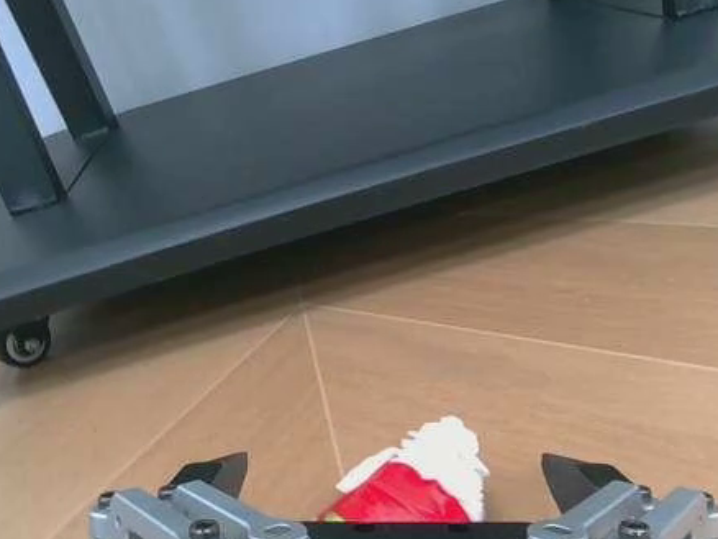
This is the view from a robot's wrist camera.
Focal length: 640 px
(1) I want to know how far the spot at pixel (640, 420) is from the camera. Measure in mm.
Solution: ~278 mm
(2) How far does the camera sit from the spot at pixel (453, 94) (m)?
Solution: ~0.481 m
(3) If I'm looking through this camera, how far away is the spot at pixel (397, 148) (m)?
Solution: ~0.408 m
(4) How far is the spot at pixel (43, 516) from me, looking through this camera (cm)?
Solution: ~31.7 cm
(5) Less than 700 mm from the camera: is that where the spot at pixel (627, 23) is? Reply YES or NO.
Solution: YES
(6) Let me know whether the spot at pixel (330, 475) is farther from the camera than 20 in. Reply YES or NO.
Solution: NO
